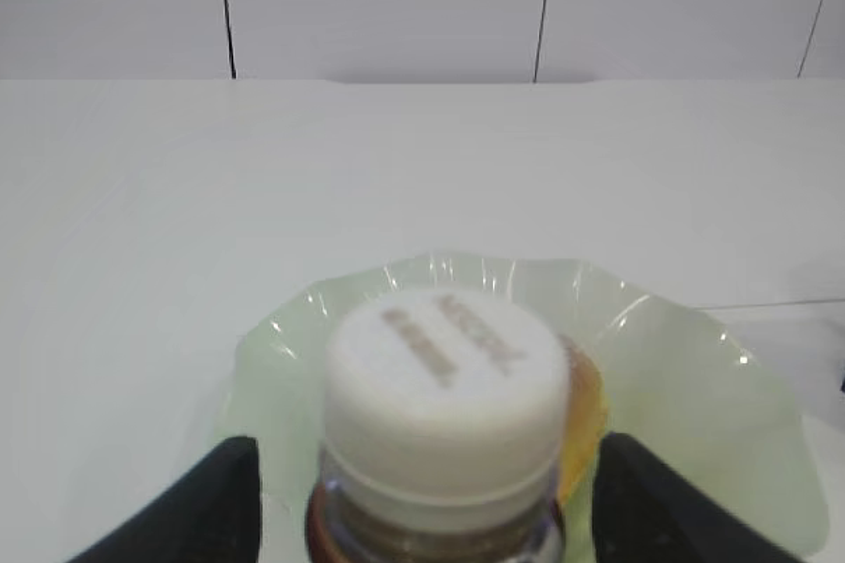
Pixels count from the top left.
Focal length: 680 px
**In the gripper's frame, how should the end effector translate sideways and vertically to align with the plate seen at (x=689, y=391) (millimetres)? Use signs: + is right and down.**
(114, 69)

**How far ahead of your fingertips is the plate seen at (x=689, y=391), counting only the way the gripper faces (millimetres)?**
162

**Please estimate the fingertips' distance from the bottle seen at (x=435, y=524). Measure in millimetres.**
38

